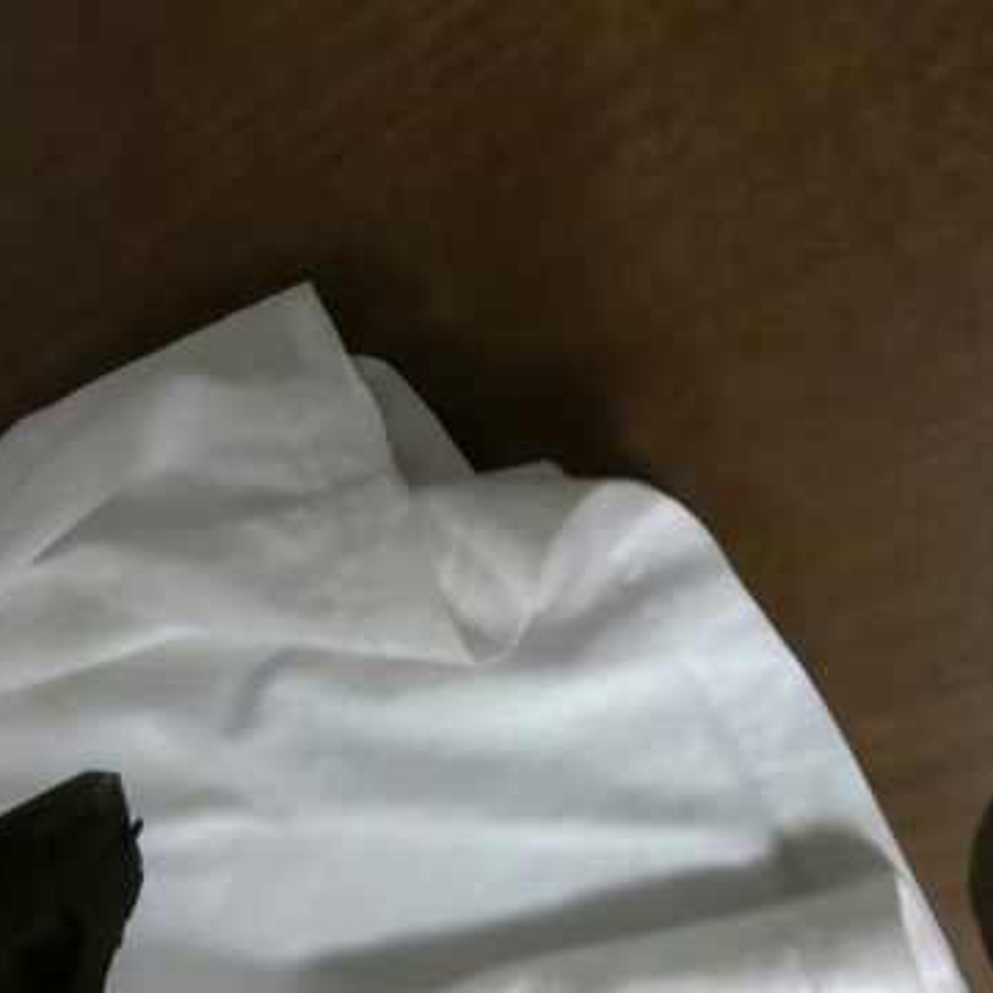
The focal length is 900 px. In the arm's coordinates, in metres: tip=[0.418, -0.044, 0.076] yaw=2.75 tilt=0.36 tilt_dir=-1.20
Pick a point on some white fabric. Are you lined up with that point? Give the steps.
White fabric: at (426, 677)
Spot straight below the gripper: (664, 597)
Offset right in the image ≈ -0.051 m
Offset up in the image ≈ -0.022 m
Image right, in the arm's axes = (cos(yaw), sin(yaw)) = (cos(2.75), sin(2.75)) = (-0.924, 0.382)
Image up, in the arm's axes = (-sin(yaw), cos(yaw)) = (-0.382, -0.924)
Move = offset right × image right + offset up × image up = -0.051 × (-0.924, 0.382) + (-0.022) × (-0.382, -0.924) = (0.056, 0.001) m
New position = tip + move = (0.418, -0.044) + (0.056, 0.001) = (0.474, -0.043) m
Distance to move = √(0.056² + 0.001²) = 0.056 m
Lined up (within 0.02 m)? 0.056 ≥ 0.02, so no
